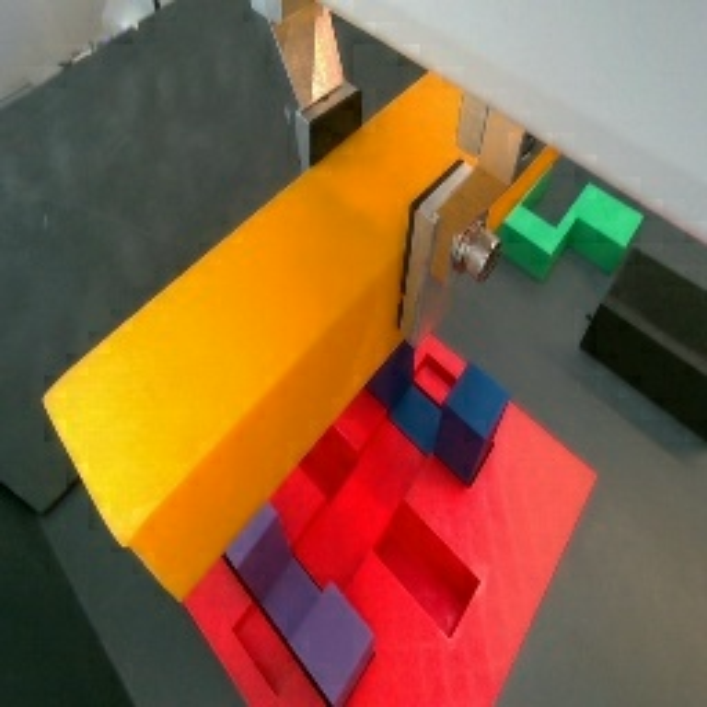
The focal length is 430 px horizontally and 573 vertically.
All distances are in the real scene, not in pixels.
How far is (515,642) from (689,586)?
161 mm

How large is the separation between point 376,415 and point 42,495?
0.28 m

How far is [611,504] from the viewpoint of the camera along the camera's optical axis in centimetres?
34.2

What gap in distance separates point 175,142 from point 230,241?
1.045ft

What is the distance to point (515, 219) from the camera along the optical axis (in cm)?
44.2

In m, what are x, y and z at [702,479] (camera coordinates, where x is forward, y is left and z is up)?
(0.348, -0.290, -0.075)

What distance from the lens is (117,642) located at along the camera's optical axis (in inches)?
12.31

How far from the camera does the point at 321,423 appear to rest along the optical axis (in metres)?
0.14

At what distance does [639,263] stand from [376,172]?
0.38 m

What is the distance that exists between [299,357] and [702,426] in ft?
1.30

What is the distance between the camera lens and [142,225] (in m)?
0.39

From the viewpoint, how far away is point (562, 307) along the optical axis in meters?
0.43

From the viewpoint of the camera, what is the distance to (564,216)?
0.44 m

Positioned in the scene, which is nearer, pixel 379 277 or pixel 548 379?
pixel 379 277

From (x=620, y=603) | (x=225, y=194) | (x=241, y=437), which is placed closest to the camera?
(x=241, y=437)

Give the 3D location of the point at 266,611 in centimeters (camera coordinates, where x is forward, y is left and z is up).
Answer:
(27.8, 5.1, -12.4)

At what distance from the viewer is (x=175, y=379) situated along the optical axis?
0.11m

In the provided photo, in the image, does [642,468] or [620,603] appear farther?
[642,468]

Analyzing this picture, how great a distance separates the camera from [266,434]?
0.379ft

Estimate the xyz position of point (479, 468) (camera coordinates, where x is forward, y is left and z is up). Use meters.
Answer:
(0.294, -0.091, -0.057)

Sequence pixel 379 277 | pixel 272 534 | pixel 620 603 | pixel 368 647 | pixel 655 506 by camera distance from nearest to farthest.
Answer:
pixel 379 277 → pixel 368 647 → pixel 272 534 → pixel 620 603 → pixel 655 506

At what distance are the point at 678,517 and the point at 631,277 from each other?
17.1cm

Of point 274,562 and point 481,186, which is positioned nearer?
point 481,186
